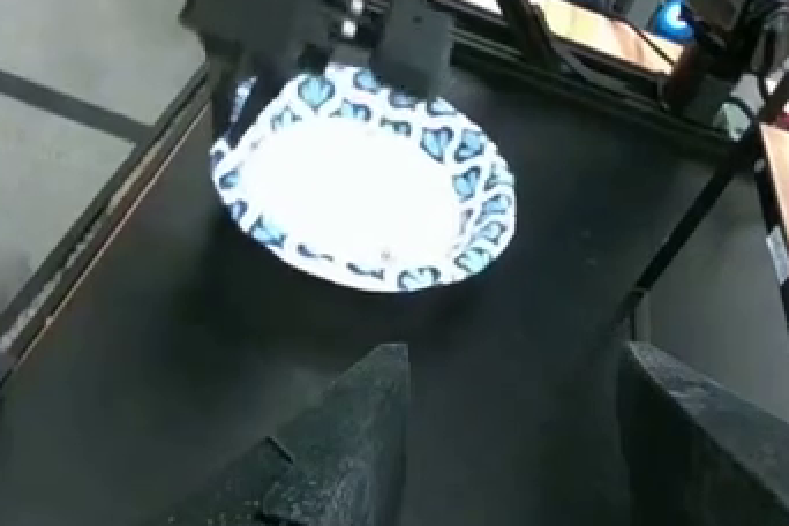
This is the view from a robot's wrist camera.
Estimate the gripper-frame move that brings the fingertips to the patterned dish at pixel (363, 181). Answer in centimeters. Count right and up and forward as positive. (-7.5, -7.1, 38.8)
